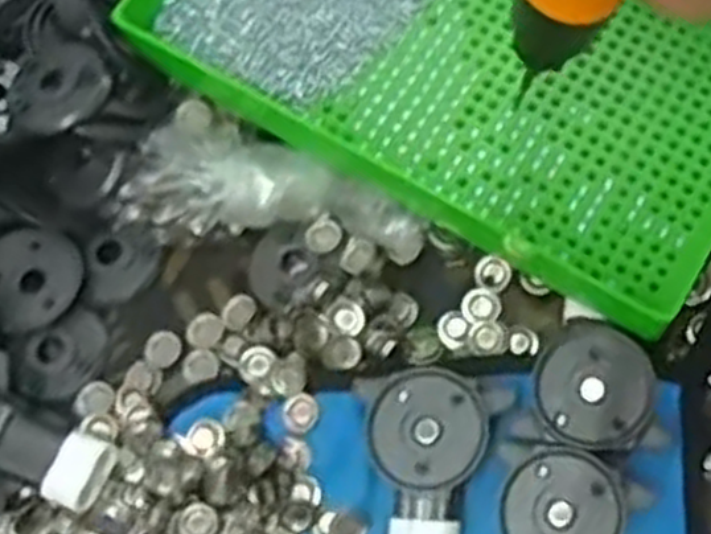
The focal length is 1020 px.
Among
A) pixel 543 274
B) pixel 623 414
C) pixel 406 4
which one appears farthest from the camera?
pixel 406 4

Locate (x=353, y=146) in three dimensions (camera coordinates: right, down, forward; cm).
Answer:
(0.0, -4.8, 40.6)

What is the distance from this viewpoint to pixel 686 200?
1.250ft

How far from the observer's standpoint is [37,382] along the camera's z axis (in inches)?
16.72

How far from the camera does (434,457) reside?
35.8cm

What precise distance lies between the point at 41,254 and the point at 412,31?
176 millimetres

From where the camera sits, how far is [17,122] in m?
0.414

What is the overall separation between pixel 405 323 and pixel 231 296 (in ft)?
0.237

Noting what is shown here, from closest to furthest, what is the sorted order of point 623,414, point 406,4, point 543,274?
1. point 623,414
2. point 543,274
3. point 406,4

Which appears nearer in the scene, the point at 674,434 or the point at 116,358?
the point at 674,434

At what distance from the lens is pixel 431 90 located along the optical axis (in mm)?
411

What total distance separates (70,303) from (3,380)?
0.124 ft

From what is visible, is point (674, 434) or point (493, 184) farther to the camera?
point (493, 184)

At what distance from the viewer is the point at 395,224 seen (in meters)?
0.402

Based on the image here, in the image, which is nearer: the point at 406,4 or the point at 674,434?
the point at 674,434

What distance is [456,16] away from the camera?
421mm

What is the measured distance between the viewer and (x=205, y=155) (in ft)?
1.367

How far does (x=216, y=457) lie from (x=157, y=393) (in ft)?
0.126

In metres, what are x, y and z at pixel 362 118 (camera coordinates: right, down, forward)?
(0.004, -0.059, 0.410)

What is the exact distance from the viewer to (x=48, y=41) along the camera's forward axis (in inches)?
16.87

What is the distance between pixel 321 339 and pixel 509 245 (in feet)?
0.262

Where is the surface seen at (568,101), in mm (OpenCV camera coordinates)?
(85, -66, 402)

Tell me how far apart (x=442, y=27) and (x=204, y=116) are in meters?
0.103
